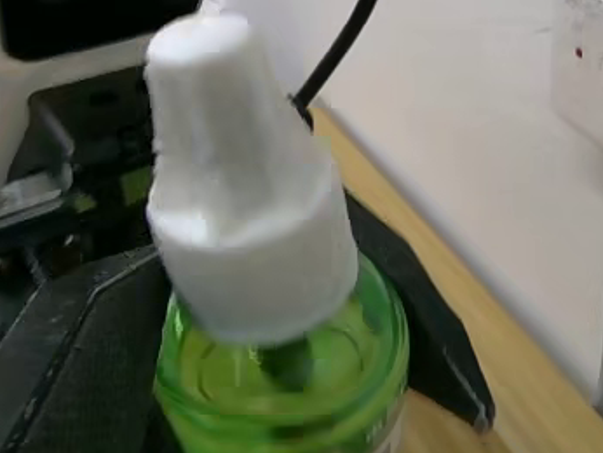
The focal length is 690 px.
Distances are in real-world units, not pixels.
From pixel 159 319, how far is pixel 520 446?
0.316m

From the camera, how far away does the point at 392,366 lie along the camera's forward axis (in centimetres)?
11.4

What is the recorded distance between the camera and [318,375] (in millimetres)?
108

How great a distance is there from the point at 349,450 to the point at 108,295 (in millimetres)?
50

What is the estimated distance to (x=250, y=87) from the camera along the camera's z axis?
74mm

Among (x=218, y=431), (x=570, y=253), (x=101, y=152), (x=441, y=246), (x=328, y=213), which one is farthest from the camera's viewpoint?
(x=441, y=246)

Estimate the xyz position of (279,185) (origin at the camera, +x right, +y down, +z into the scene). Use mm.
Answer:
(-2, -5, 81)

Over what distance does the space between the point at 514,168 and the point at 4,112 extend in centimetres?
29.4

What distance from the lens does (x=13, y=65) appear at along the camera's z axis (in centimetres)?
13.4

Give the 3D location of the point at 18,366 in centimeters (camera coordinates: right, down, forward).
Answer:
(-2.7, 1.4, 6.9)

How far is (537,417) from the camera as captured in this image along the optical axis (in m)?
0.373

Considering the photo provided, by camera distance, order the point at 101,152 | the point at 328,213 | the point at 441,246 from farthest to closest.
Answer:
the point at 441,246 > the point at 101,152 > the point at 328,213

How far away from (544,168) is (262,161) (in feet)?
0.985

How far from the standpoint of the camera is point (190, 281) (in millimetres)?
87

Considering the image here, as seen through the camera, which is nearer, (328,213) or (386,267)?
(328,213)

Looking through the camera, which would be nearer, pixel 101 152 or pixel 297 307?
pixel 297 307

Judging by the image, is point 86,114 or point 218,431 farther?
point 86,114

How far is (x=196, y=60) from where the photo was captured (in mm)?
71

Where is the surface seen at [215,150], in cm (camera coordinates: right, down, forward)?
(-0.9, -0.8, 7.6)

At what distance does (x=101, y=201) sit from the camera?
0.139 m

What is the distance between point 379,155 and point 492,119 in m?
0.200

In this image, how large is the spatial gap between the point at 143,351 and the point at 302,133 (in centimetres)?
3.5

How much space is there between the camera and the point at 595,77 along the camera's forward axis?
245 millimetres
